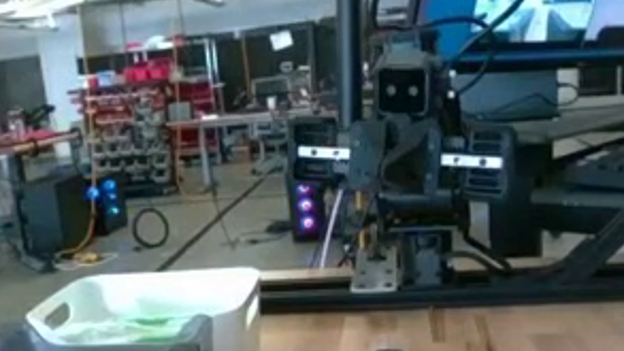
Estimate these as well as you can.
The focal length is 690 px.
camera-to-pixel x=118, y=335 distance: 0.57 meters
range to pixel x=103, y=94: 4.44 meters
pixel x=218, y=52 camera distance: 4.58 meters
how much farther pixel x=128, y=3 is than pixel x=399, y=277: 3.98 meters
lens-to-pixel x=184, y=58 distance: 4.59 meters
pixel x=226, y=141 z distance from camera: 4.58 meters
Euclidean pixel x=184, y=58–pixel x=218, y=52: 0.23 meters
